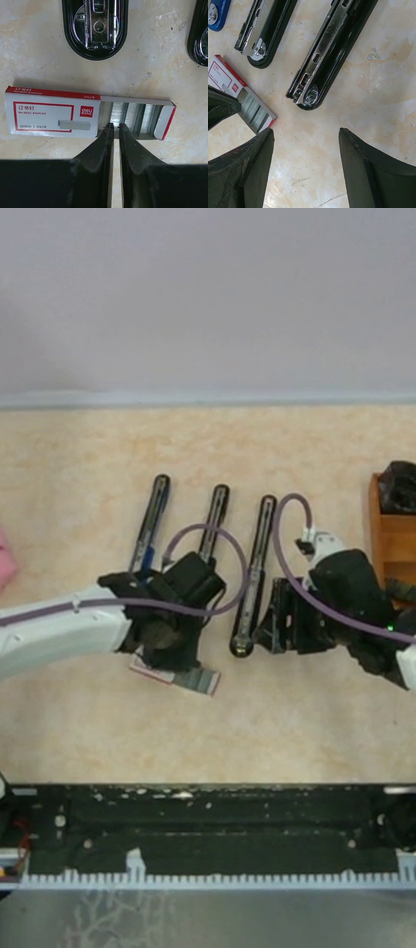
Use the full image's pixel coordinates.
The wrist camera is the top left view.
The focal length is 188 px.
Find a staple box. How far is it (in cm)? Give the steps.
Pixel: (51, 117)
Edge pixels: (6, 109), (170, 123)
Size in pixels = sqrt((170 - 6)^2 + (123 - 109)^2) = 165 px
Actual size ≈ 13.3 cm
Depth = focal length * actual size / size in pixels = 188 * 13.3 / 165 = 15.2 cm
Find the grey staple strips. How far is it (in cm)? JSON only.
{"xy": [130, 114], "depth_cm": 16.1}
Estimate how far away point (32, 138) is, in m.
0.170
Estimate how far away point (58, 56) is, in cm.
13.4
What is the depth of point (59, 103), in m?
0.139
